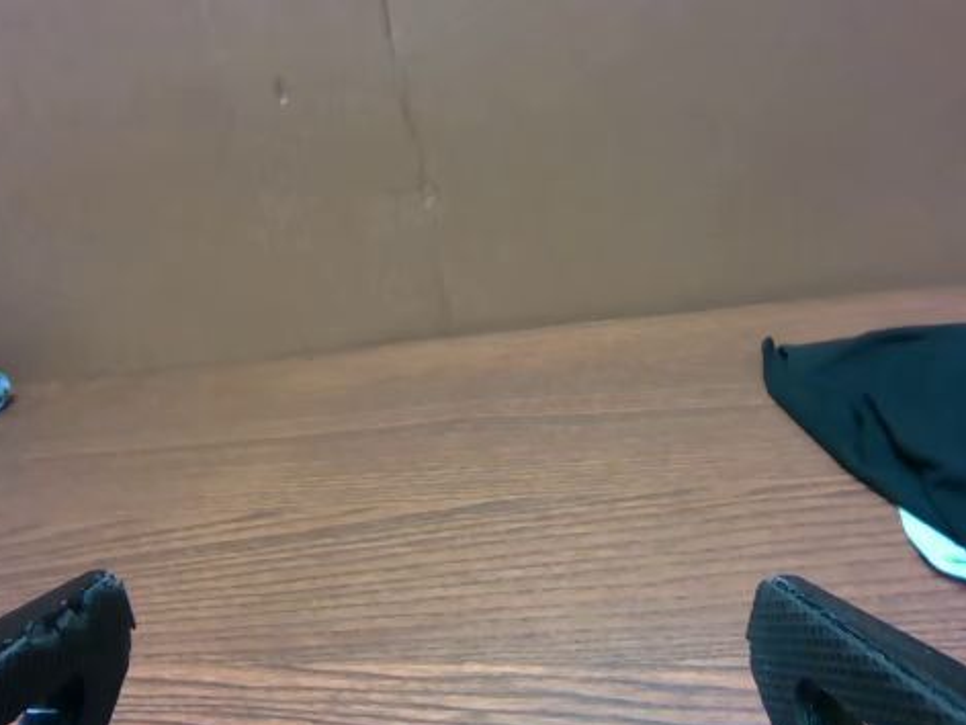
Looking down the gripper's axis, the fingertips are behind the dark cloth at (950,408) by 26.7 centimetres.
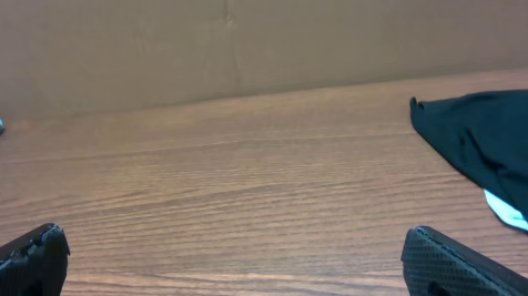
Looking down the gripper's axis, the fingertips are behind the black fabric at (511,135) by 26.8 centimetres.
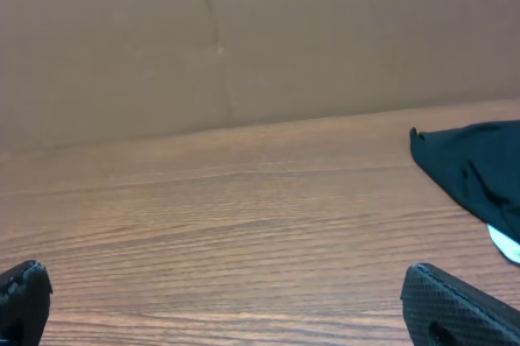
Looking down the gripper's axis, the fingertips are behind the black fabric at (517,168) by 26.6 centimetres.
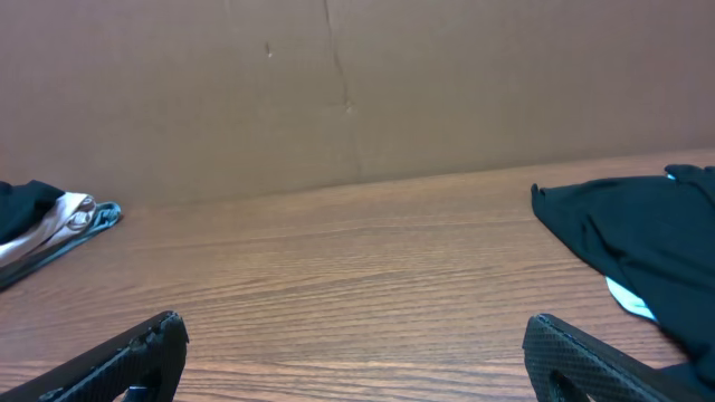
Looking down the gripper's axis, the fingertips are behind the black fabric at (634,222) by 26.6 centimetres.
